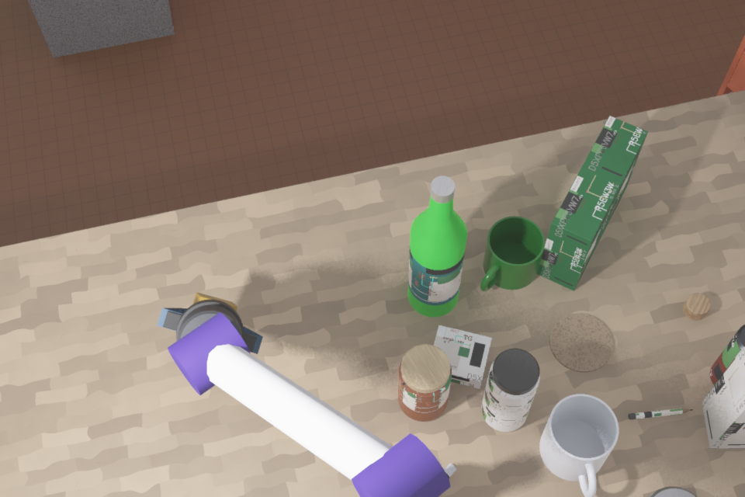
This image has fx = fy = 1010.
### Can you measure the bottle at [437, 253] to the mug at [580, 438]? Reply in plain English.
The distance of the bottle at [437, 253] from the mug at [580, 438] is about 1.1 feet.

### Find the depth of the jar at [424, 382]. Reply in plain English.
The z-distance from the camera to the jar at [424, 382] is 4.3 feet.

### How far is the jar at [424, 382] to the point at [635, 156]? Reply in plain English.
Measured in 3D, the distance from the jar at [424, 382] to the point at [635, 156] is 1.5 feet.

